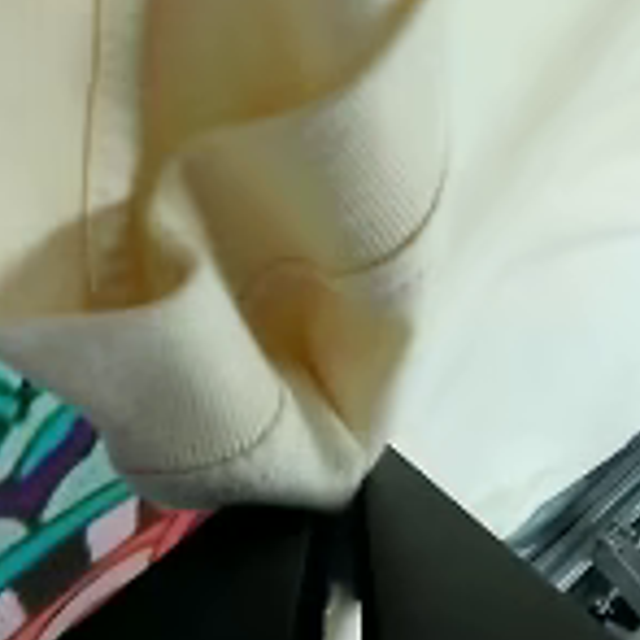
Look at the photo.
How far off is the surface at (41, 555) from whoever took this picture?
Approximately 275 millimetres.
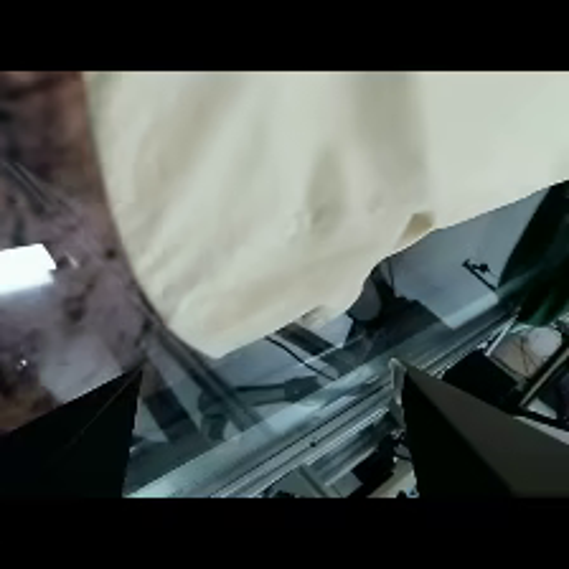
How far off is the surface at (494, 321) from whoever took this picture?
Approximately 892 millimetres.
